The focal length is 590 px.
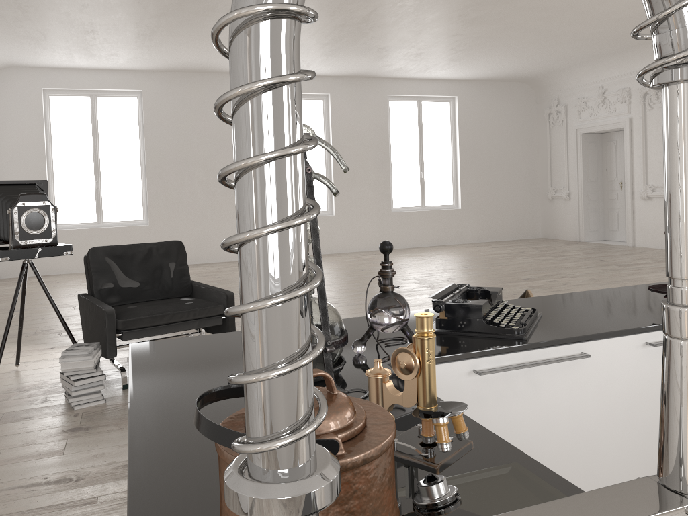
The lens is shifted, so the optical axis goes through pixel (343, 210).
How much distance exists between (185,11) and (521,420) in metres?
7.50

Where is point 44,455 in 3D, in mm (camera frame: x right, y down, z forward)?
(-1588, 1299, 3144)

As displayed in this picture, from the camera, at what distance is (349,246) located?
13.0 metres

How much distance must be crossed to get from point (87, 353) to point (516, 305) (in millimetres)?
2907

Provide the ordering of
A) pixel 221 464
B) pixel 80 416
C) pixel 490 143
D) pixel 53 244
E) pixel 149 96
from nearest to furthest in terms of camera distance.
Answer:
pixel 221 464 < pixel 80 416 < pixel 53 244 < pixel 149 96 < pixel 490 143

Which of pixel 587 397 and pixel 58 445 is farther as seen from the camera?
pixel 58 445

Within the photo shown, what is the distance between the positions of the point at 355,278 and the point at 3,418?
584 cm

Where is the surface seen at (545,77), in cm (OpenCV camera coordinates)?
(468, -308, 1378)

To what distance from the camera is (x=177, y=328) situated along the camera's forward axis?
437 centimetres

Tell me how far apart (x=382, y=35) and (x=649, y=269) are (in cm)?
543

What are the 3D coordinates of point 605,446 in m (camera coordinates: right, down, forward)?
(0.78, 0.71, 1.78)

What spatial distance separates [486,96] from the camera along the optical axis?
14.1 metres

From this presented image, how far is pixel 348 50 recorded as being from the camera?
34.3ft

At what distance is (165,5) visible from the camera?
7.66 m

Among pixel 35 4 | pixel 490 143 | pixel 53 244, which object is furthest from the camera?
pixel 490 143

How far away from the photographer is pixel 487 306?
1.86 metres

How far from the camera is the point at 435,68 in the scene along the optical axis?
12400mm

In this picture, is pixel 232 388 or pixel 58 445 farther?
pixel 58 445

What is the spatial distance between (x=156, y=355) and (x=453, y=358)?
0.84 m

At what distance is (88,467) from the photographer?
9.81ft

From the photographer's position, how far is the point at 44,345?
18.4 ft

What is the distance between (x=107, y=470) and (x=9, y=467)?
53cm

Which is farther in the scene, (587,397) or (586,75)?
(586,75)
